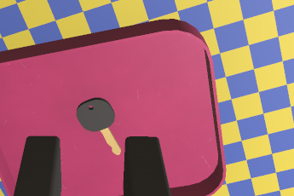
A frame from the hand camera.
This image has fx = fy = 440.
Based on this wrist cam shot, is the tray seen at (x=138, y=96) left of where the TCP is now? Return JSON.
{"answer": false}

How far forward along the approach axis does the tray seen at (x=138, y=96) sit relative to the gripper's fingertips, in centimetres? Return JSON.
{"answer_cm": 17.6}

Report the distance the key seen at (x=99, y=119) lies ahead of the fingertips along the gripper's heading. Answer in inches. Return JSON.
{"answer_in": 6.8}

